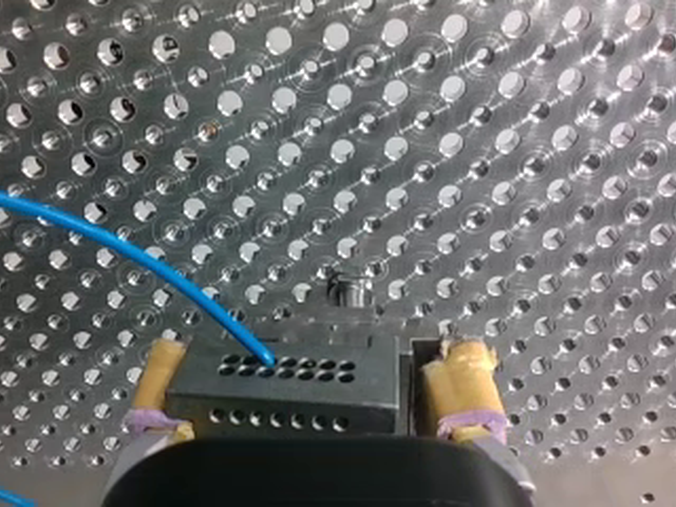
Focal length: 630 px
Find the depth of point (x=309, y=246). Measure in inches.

10.1 inches.

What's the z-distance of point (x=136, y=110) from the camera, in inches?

9.2 inches.

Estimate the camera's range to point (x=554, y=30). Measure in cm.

22.2 centimeters.

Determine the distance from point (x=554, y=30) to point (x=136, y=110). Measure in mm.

150 millimeters.

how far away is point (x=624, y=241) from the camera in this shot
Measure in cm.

25.6 centimeters.

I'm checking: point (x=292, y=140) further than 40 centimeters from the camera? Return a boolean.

False

